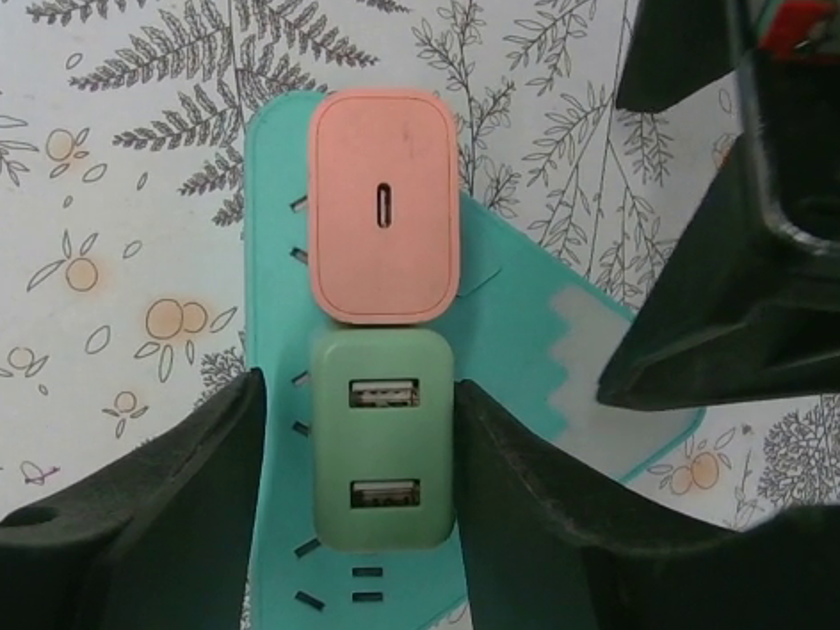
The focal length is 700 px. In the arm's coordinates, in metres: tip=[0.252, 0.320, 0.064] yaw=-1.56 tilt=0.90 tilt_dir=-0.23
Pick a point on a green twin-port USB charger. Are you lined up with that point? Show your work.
Green twin-port USB charger: pixel (381, 381)
Going straight down, the gripper lands at: (354, 393)
Gap right in the picture ≈ -0.002 m
Gap up in the picture ≈ 0.005 m
Picture right, in the arm's axes = (cos(yaw), sin(yaw)) = (cos(-1.56), sin(-1.56)) = (0.011, -1.000)
Picture up, in the arm's axes = (-sin(yaw), cos(yaw)) = (1.000, 0.011)
Move = gap right · picture right + gap up · picture up = -0.002 · (0.011, -1.000) + 0.005 · (1.000, 0.011) = (0.005, 0.002) m
Goal = tip + move = (0.252, 0.320) + (0.005, 0.002) = (0.257, 0.322) m
Distance to move = √(0.005² + 0.002²) = 0.005 m
Lined up (within 0.02 m)? 0.005 < 0.02, so yes
